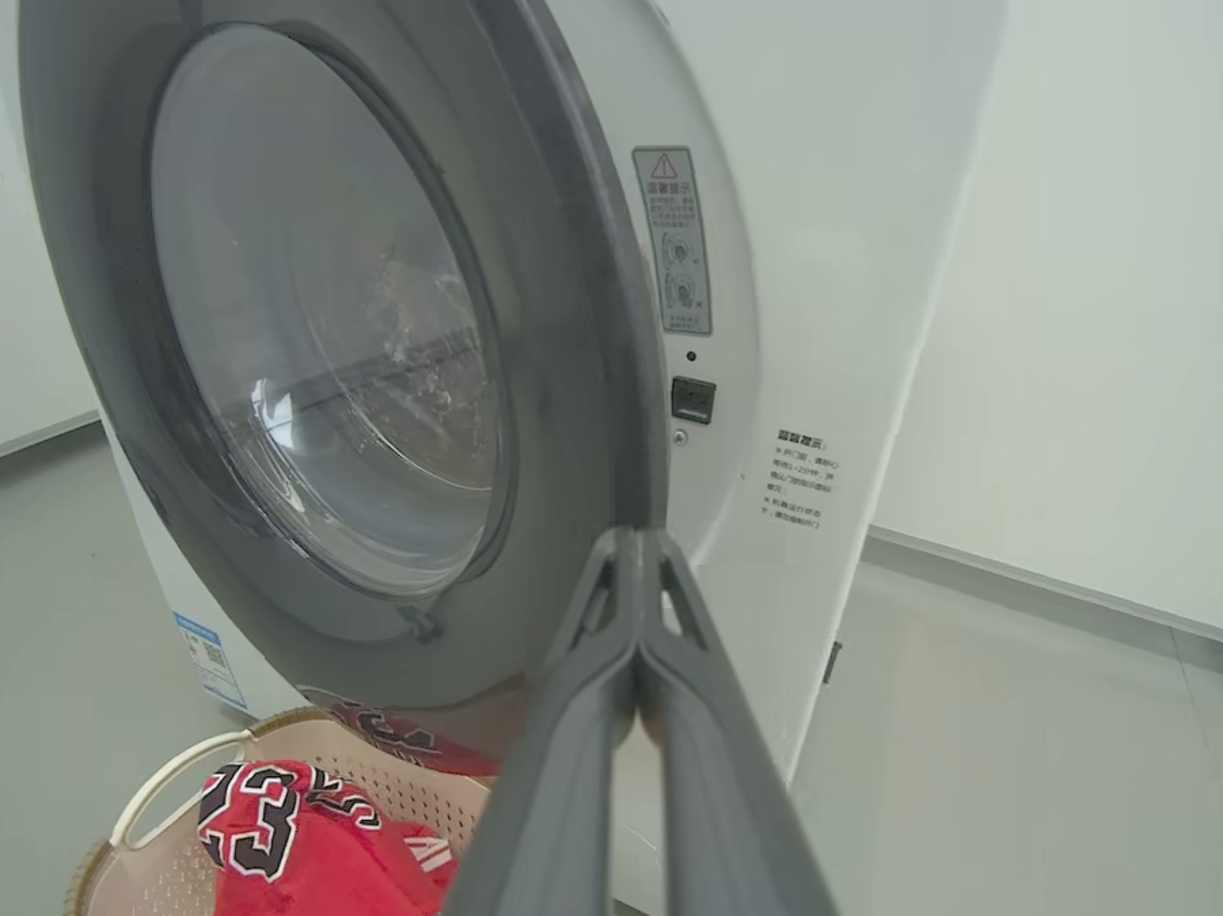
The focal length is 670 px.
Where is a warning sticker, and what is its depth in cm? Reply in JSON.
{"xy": [663, 164], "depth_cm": 26.0}
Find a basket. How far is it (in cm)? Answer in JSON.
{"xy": [139, 907], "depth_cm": 41.7}
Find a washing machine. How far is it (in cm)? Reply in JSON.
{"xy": [500, 249], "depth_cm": 20.1}
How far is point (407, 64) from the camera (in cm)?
19.8
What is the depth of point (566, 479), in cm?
22.2
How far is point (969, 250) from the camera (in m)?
0.717
